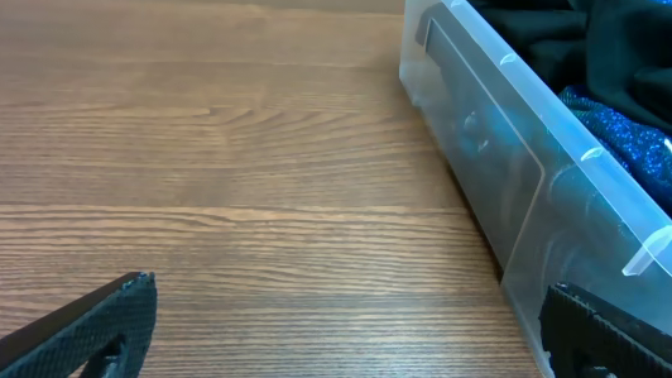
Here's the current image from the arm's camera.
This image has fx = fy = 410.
> Still short of the container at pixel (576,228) after the jaws advance 40 mm straight ahead?
A. Yes
B. No
A.
> From the jaws, how far left or right is the container?
A. left: 105 mm
B. right: 105 mm
B.
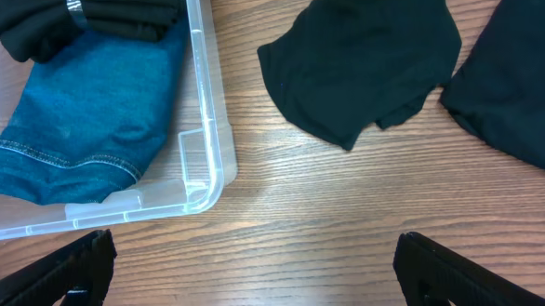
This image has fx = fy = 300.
> Still short of the container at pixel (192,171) after the jaws advance 600 mm straight ahead?
A. Yes
B. No
B.
> From the jaws, how far left or right is the container?
A. right: 81 mm
B. left: 81 mm
B.
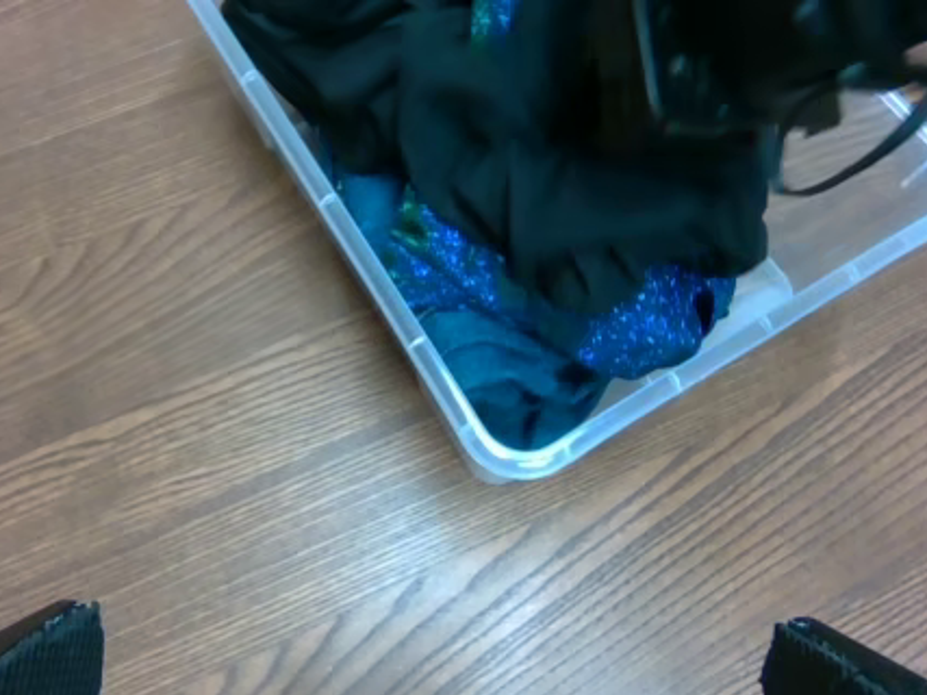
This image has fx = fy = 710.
> Still short of the container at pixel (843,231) after the jaws advance 190 mm straight ahead?
A. Yes
B. No
A.
> From the jaws, how far left or right is the container?
A. left: 227 mm
B. right: 227 mm
B.
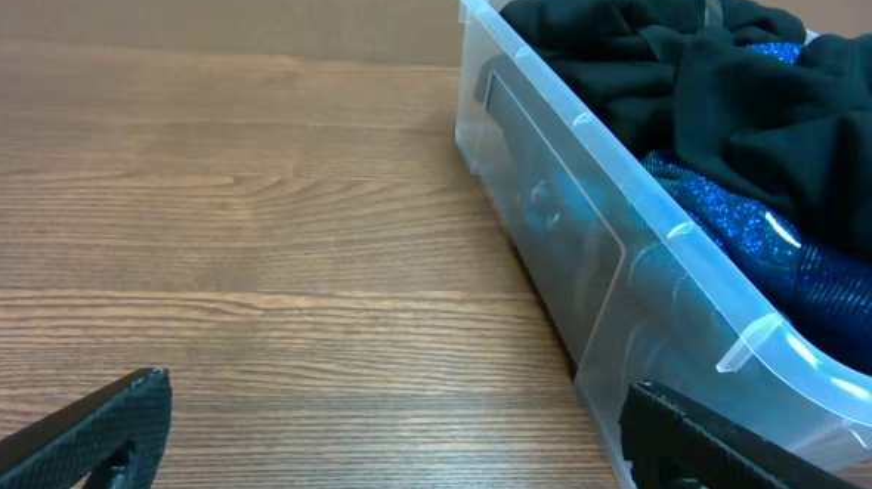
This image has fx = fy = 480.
> Still short of the container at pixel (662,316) after the jaws advance 100 mm straight ahead?
A. No
B. Yes
A.
> From the jaws, how far left or right is the container?
A. left: 105 mm
B. right: 105 mm
B.
